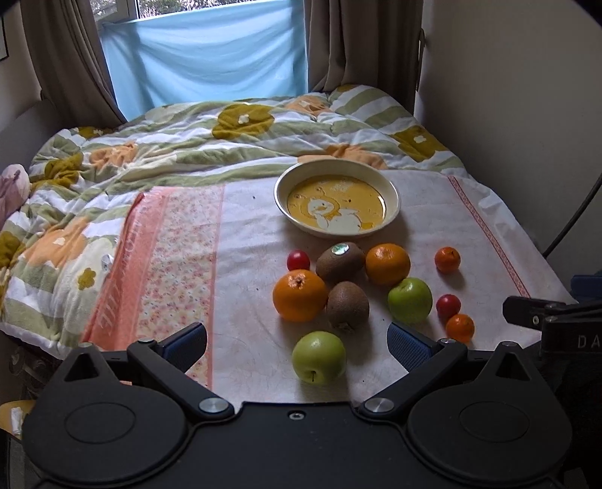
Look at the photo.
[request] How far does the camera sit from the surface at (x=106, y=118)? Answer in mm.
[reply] 1191mm
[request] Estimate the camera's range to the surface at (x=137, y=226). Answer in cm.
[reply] 43.5cm
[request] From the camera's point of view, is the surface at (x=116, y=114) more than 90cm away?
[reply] Yes
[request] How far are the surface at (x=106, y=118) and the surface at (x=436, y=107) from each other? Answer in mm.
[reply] 1816mm
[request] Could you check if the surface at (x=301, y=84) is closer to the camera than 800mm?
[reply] No
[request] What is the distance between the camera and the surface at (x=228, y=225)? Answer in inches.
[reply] 17.0in
